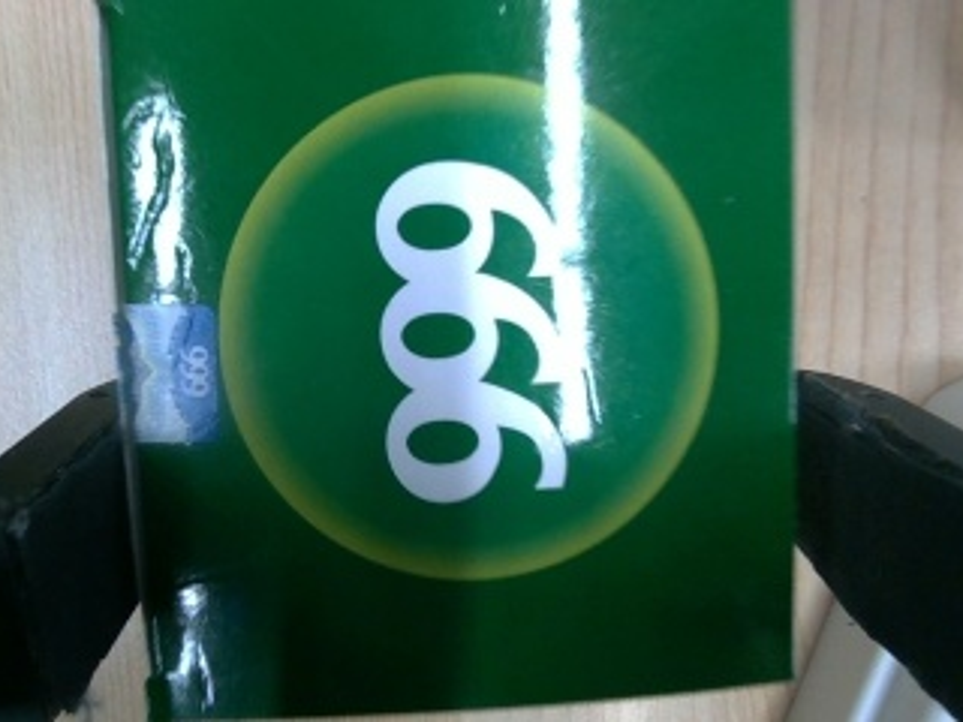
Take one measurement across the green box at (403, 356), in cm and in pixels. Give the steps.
True size ~ 7.1 cm
Opposite edges: (121, 359), (789, 354)
Size in pixels = sqrt((789 - 121)**2 + (359 - 354)**2) = 668 px
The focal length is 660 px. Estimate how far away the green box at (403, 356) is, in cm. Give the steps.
Depth = focal length * true size / size in pixels = 660 * 7.1 / 668 = 7.0 cm
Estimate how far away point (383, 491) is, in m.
0.07
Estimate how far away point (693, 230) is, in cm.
7.0
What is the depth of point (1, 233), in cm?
14.0
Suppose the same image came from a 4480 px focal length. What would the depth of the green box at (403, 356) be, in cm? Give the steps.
Depth = focal length * true size / size in pixels = 4480 * 7.1 / 668 = 47.6 cm
